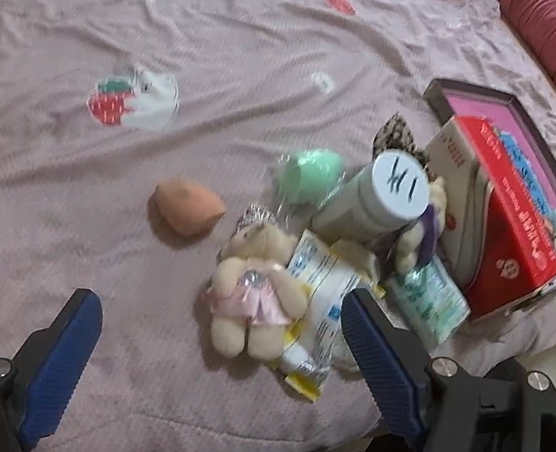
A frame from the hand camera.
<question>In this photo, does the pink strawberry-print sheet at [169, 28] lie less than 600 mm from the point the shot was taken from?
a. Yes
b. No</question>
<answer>a</answer>
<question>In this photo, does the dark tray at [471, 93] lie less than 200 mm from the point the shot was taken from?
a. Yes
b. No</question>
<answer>b</answer>
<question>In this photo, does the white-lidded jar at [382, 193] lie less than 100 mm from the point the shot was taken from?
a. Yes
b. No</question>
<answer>b</answer>
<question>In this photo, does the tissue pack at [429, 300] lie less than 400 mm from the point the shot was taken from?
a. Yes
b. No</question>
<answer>a</answer>
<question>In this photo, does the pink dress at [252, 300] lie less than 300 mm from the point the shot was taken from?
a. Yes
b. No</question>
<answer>a</answer>
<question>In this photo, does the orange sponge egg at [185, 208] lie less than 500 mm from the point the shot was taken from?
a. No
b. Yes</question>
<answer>b</answer>
